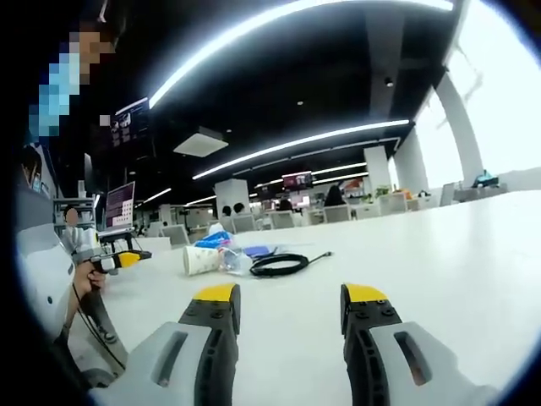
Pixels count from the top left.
[request] Say the depth of the spot at pixel (280, 178).
[reply] It's roughly 5.37 m from the lens.
[request] Tell me how far into the scene the spot at pixel (170, 205) sits, measured from the camera.
[reply] Somewhere near 4.88 m.
[request] Work out how far the spot at pixel (221, 108) is from the camera's viewpoint.
[reply] Roughly 2.78 m from the viewpoint.
[request] I need to know: is the spot at pixel (288, 336) over 0.24 m from the camera?
[reply] No.
